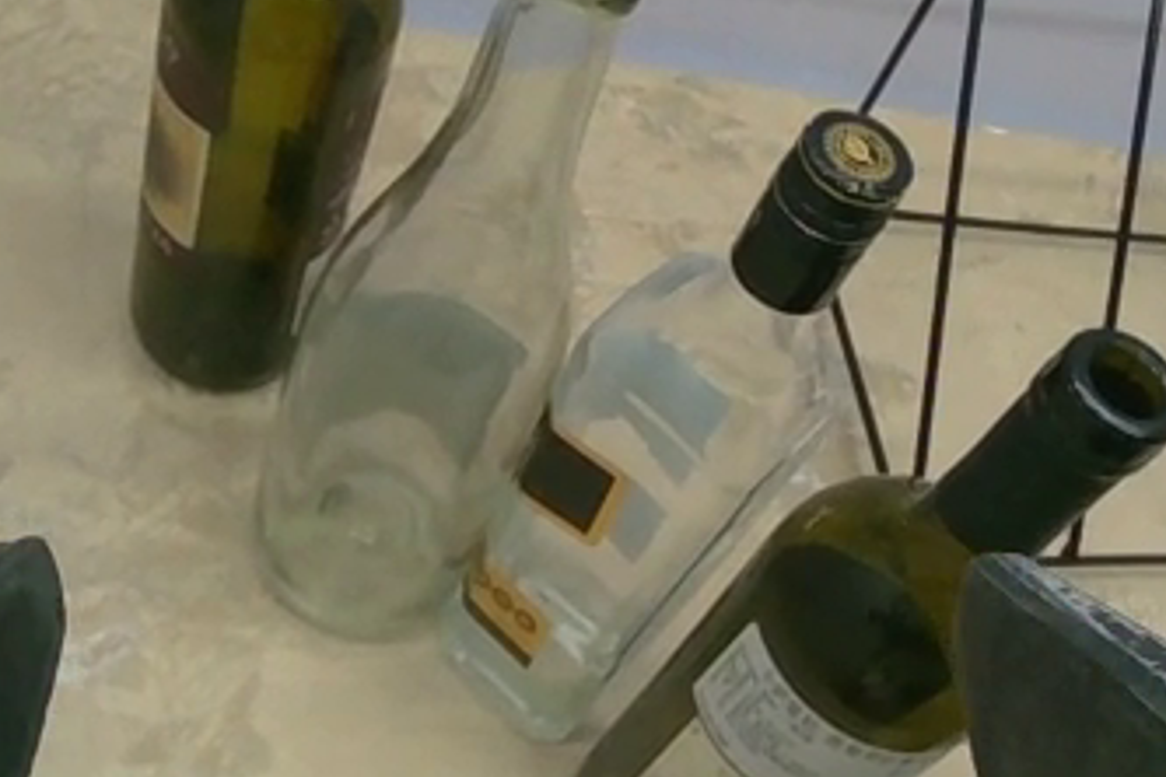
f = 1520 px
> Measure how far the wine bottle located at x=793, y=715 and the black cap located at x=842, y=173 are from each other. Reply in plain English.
The Euclidean distance from the wine bottle located at x=793, y=715 to the black cap located at x=842, y=173 measures 0.142 m.
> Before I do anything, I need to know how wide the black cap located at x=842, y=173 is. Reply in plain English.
From the image, the width of the black cap located at x=842, y=173 is estimated at 0.027 m.
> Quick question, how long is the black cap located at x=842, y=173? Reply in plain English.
The span of the black cap located at x=842, y=173 along its longest direction is 0.053 m.
